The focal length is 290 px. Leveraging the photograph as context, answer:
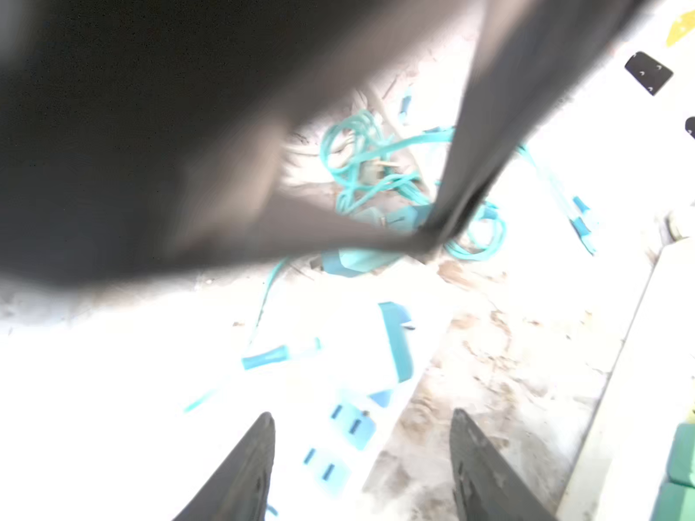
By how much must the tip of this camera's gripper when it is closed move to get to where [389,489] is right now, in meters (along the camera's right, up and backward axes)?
(0.021, -0.082, -0.084)

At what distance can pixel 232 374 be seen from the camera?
0.185 m

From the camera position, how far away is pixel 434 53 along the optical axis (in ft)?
0.996

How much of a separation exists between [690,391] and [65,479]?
399 millimetres

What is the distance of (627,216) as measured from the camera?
28.4cm

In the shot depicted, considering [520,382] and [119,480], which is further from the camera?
[520,382]

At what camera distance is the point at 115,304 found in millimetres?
186

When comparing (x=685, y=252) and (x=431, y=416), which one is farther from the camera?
(x=685, y=252)

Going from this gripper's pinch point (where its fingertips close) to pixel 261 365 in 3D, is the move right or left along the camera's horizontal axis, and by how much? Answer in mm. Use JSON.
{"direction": "left", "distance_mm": 60}

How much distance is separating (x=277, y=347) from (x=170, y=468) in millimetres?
79

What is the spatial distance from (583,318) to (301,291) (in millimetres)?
238

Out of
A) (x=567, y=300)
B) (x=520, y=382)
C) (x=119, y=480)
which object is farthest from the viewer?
(x=567, y=300)

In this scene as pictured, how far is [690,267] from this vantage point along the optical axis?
9.37 inches

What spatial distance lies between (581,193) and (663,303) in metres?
0.113

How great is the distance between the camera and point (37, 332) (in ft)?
0.576

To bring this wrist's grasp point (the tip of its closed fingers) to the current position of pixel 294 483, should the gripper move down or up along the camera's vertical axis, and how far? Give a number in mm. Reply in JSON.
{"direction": "down", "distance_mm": 65}

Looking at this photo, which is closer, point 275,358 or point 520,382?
point 275,358

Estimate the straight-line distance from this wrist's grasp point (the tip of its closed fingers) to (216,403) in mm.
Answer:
122

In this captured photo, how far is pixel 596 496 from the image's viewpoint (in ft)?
0.571

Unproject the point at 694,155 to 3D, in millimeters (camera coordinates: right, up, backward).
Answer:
(429, 120, -335)

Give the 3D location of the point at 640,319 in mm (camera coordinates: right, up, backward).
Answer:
(253, -48, -238)

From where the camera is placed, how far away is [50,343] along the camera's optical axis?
175 mm

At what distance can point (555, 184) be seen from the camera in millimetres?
279

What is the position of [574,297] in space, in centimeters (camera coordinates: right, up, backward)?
(19.9, -3.0, -24.4)

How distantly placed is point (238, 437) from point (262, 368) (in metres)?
0.037

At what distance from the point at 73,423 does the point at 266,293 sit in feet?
0.384

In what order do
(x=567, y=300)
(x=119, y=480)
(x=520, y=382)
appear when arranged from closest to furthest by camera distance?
(x=119, y=480) < (x=520, y=382) < (x=567, y=300)
